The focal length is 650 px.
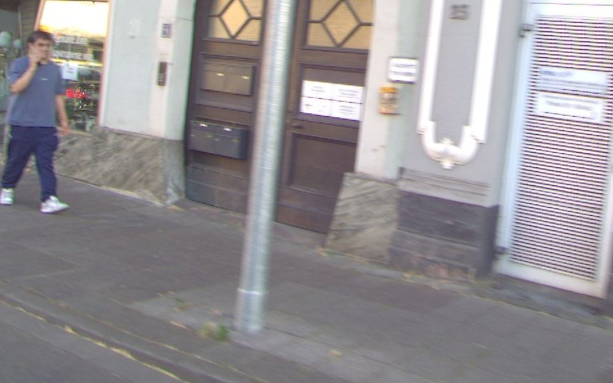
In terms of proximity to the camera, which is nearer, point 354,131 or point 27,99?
point 354,131

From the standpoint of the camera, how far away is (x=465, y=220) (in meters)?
5.08

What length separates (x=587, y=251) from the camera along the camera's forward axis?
480 cm

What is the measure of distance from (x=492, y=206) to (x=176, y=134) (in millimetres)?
3982

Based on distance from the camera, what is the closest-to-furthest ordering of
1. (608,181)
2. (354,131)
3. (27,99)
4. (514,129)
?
1. (608,181)
2. (514,129)
3. (354,131)
4. (27,99)

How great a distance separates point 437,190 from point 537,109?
1.03 metres

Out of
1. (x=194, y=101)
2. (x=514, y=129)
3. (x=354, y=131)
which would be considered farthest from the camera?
(x=194, y=101)

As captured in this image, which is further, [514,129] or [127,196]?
[127,196]

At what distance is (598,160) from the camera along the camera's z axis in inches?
185

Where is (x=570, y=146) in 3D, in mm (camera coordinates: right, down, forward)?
(2038, -328, 4814)

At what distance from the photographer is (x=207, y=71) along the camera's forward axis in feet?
24.5

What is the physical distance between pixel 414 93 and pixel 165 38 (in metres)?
3.29

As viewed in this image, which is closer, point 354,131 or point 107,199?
point 354,131

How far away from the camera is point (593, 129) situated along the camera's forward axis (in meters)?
4.74

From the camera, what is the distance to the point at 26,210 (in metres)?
6.94

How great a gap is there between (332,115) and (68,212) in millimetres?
2701

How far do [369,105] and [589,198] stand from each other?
2.10 m

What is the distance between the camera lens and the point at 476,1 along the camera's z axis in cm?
494

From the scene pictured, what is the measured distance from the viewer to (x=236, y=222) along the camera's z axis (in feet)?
22.8

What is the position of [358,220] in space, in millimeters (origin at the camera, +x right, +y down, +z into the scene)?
(467, 243, 5852)

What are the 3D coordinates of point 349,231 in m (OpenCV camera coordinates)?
(0.39, 0.34, 5.91)

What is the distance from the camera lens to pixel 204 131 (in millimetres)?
7459

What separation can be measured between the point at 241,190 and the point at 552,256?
3493mm
